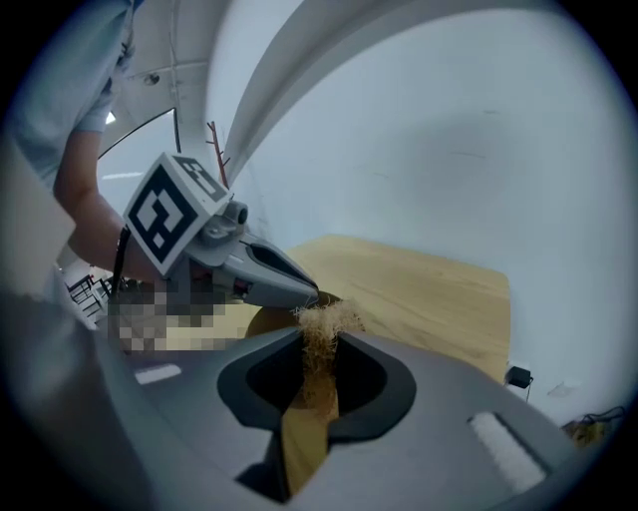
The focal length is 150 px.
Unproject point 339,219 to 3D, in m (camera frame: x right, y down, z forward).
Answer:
(0.071, -0.132, 0.559)

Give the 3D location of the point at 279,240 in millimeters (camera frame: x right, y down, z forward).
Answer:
(-320, -109, 1144)

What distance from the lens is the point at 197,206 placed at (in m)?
0.075

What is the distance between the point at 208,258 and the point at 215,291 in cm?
4.6

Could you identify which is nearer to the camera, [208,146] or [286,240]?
[286,240]

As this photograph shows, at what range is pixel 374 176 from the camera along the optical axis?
380mm

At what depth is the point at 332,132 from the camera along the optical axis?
1.352ft

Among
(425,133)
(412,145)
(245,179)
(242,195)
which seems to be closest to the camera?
(425,133)

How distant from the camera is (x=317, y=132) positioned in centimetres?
45.5

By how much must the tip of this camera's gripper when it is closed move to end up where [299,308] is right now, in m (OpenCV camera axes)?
(-0.015, 0.004, 0.044)

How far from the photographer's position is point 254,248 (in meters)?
0.159

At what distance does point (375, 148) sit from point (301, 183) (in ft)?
1.278

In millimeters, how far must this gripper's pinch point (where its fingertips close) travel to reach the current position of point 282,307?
49

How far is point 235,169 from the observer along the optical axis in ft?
4.778

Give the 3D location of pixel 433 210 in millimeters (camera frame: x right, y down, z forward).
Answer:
(261, -102, 295)

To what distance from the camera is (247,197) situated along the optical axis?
144.8 centimetres

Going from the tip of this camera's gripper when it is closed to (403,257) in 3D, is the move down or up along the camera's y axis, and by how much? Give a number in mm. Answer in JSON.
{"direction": "up", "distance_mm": 43}

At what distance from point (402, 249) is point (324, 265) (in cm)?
21.9

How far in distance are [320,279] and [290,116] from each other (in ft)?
2.271

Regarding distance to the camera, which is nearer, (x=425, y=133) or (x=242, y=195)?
(x=425, y=133)

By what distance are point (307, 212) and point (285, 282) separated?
2.019ft

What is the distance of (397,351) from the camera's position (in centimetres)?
6.2

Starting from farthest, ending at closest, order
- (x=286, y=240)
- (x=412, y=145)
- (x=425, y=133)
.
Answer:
(x=286, y=240) → (x=412, y=145) → (x=425, y=133)

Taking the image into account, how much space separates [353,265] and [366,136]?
354mm

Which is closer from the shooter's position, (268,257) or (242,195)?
(268,257)

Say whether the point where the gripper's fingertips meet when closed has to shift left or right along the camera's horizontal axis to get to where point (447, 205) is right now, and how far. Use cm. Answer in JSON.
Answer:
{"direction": "right", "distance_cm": 28.4}

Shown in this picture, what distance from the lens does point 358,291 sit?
270mm
